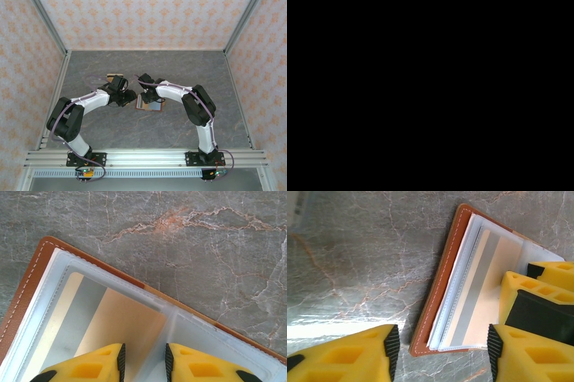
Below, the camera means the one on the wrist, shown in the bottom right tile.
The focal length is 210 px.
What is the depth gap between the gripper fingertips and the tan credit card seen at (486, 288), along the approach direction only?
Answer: Close to 63mm.
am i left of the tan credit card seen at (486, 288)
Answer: yes
